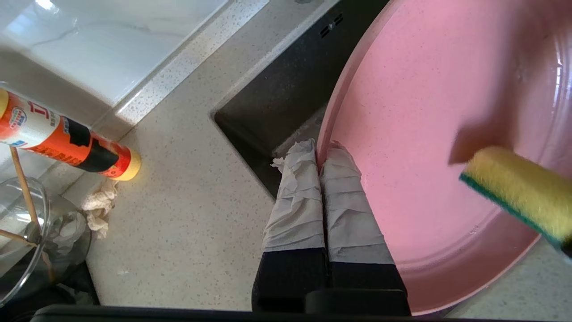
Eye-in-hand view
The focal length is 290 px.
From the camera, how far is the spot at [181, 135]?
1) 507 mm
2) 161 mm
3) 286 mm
1)
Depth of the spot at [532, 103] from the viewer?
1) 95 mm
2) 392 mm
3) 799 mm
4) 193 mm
4)
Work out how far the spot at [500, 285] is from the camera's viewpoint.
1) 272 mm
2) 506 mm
1)
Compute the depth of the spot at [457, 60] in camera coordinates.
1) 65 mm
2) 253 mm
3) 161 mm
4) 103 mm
3)
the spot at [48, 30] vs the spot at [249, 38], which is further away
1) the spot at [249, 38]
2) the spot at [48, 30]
1)
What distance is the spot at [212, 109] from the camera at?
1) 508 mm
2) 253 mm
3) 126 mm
1)
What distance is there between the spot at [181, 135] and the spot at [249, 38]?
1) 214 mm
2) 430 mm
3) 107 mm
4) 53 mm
1)
